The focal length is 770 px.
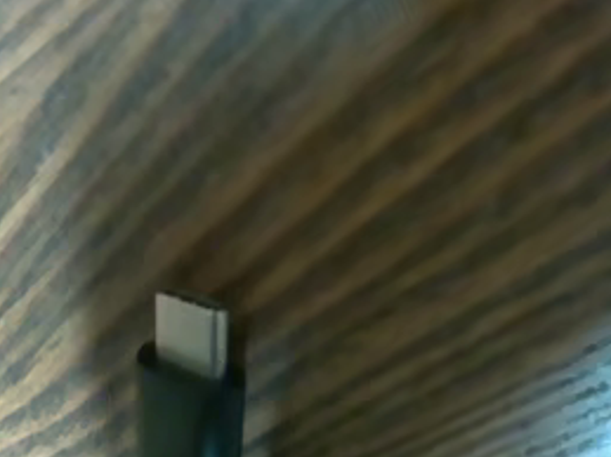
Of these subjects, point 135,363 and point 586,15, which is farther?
point 135,363

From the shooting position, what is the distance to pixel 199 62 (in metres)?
0.065

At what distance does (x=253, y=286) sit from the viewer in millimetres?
75

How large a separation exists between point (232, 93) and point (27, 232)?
0.091 feet

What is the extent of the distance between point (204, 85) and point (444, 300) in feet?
0.094

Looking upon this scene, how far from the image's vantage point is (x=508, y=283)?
6.9 cm

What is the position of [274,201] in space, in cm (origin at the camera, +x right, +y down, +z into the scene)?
(-0.3, -0.2, 7.0)

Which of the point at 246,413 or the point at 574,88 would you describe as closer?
the point at 574,88

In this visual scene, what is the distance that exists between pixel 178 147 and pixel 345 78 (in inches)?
0.64

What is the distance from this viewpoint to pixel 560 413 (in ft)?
0.246

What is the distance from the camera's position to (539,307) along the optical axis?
7.0 centimetres

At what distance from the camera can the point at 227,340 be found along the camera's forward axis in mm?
77

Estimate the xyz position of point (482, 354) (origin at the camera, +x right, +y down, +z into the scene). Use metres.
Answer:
(0.016, 0.012, 0.073)

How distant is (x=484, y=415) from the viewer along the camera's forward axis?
77 millimetres

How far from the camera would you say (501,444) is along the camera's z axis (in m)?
0.078

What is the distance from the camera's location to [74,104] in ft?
0.226

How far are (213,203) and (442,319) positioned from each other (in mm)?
24

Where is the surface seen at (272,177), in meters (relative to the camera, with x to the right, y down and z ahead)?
(-0.003, -0.004, 0.069)
